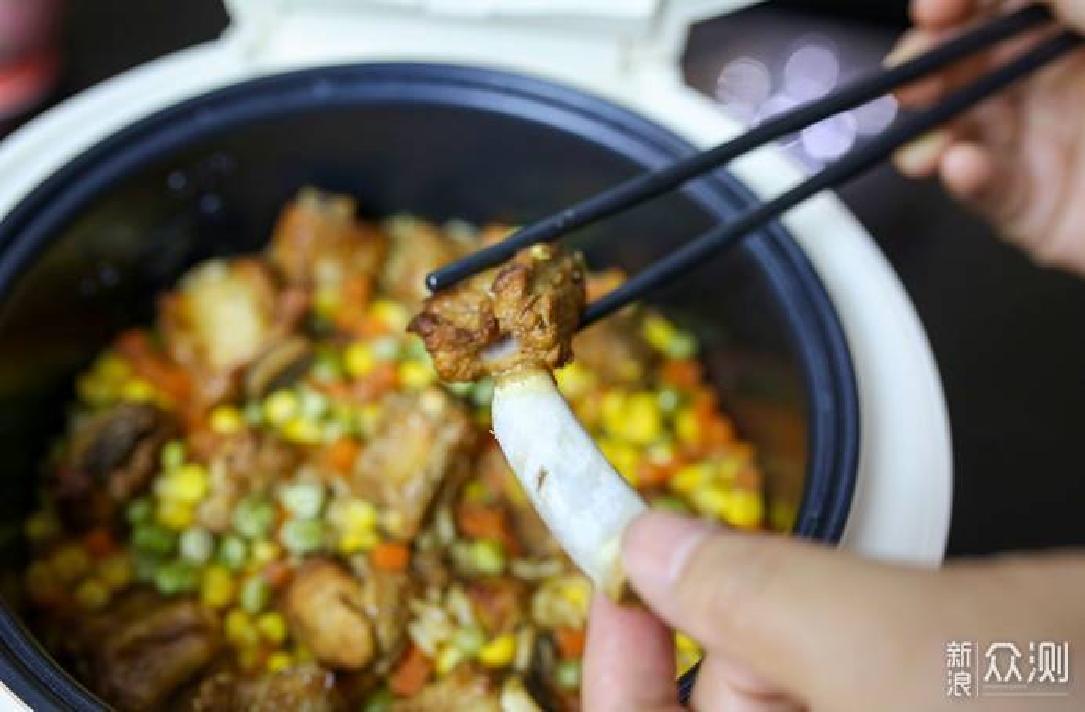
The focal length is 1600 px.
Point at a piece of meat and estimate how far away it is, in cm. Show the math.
Location: (507, 316)
Edge pixels: (428, 350), (584, 281)
Apparent size = √((584 − 428)² + (350 − 281)²) = 171 px
Physical size ≈ 3.6 cm
Depth = focal length × physical size / apparent size = 1600 × 3.6 / 171 = 33.7 cm
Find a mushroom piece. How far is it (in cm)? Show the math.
Location: (110, 460)
Edge pixels: (65, 513), (157, 408)
Apparent size = √((157 − 65)² + (513 − 408)²) = 140 px
Physical size ≈ 3.7 cm
Depth = focal length × physical size / apparent size = 1600 × 3.7 / 140 = 42.3 cm
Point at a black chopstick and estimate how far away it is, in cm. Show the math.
Location: (830, 178)
Edge pixels: (580, 323), (1079, 36)
Apparent size = √((1079 − 580)² + (323 − 36)²) = 576 px
Physical size ≈ 13.4 cm
Depth = focal length × physical size / apparent size = 1600 × 13.4 / 576 = 37.2 cm
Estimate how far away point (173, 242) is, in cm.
46.2
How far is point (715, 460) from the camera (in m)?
0.457
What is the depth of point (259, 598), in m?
0.412
